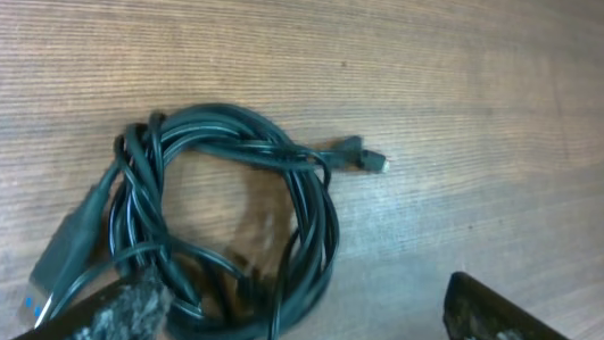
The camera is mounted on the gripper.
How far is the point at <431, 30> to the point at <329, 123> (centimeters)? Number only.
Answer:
11.2
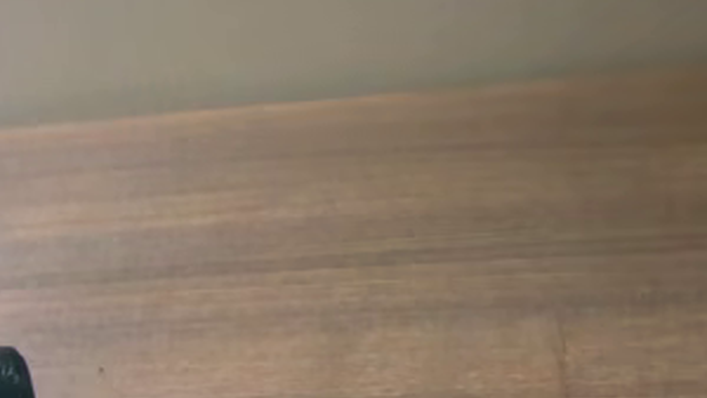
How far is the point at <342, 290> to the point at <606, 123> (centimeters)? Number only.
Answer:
23.6
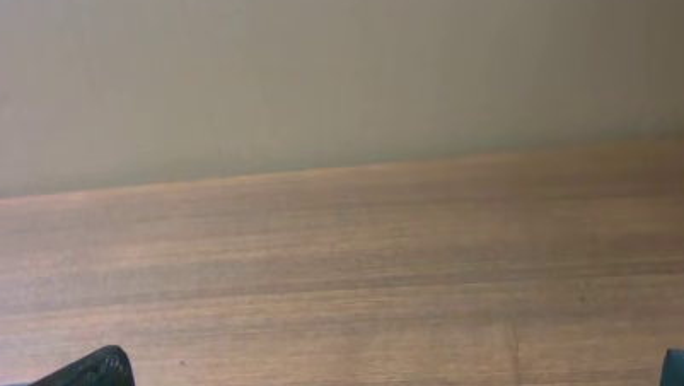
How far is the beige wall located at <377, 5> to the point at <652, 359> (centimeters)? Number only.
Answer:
41.1
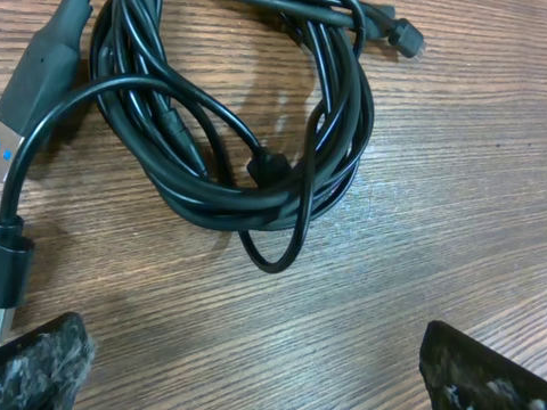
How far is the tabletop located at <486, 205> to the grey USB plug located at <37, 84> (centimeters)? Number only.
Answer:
21.0
